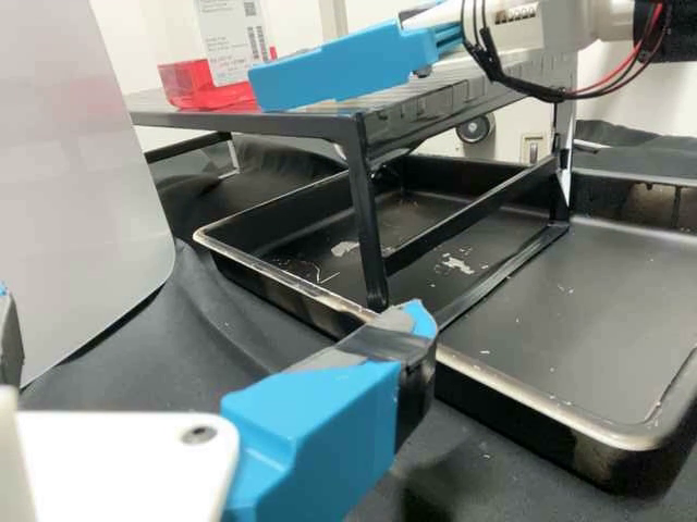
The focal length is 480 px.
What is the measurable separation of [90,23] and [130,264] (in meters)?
0.17

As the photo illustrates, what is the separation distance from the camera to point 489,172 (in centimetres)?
45.7

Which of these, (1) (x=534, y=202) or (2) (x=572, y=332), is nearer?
(2) (x=572, y=332)

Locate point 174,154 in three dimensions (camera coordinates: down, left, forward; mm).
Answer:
(-166, 262, 750)

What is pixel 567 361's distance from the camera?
267 millimetres

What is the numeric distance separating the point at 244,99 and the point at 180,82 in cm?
4.6

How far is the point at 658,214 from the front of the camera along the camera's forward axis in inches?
14.49

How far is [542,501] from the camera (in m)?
0.20

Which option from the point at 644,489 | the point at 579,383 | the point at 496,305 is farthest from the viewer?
the point at 496,305

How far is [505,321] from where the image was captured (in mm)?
306

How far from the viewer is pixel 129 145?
0.37m

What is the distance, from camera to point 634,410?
0.23 metres

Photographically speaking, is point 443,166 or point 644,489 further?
point 443,166

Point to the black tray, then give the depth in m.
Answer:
(566, 325), 0.294 m

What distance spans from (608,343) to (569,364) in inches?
1.19

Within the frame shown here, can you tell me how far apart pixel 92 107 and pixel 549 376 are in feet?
1.11

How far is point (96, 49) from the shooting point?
340 mm

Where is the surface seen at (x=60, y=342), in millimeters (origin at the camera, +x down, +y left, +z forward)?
(53, 192, 332)
